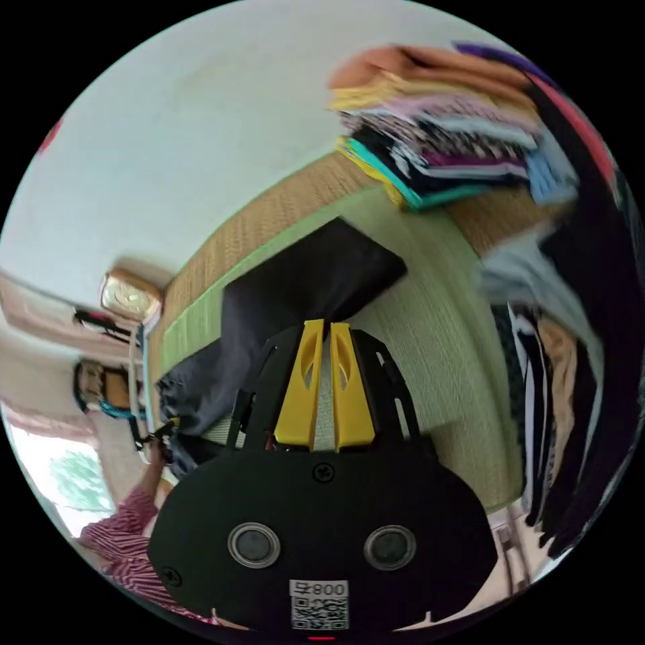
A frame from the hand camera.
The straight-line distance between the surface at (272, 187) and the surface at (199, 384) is 28in.
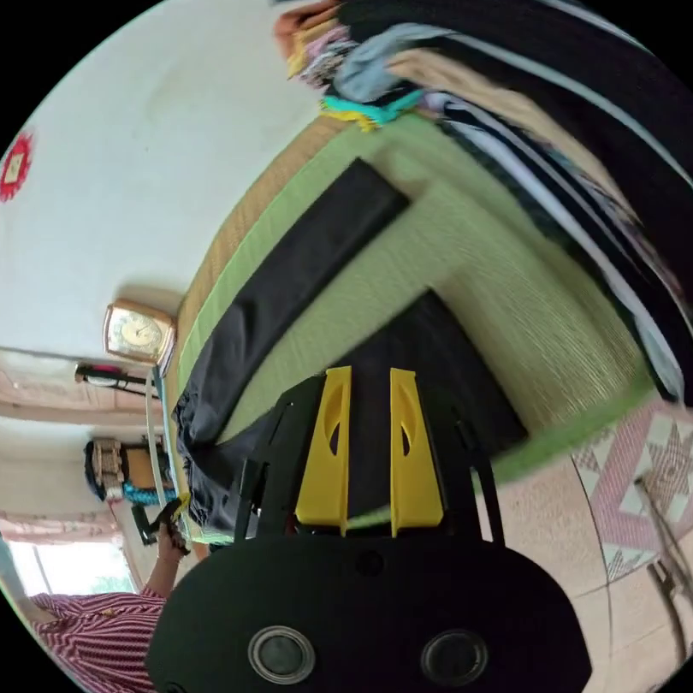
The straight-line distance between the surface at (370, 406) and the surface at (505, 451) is 6in.
